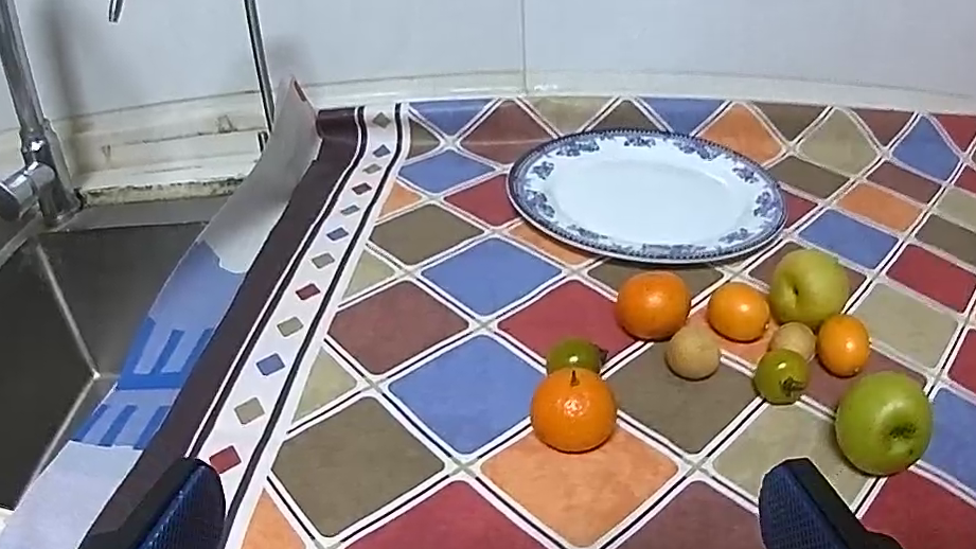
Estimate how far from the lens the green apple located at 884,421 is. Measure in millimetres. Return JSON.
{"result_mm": 249}

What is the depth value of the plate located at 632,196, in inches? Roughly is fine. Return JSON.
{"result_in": 20}

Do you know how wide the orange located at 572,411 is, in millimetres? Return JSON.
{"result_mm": 39}

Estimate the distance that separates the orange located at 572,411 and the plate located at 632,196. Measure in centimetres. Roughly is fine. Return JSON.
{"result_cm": 26}

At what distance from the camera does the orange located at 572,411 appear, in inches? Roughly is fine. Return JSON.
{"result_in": 11}

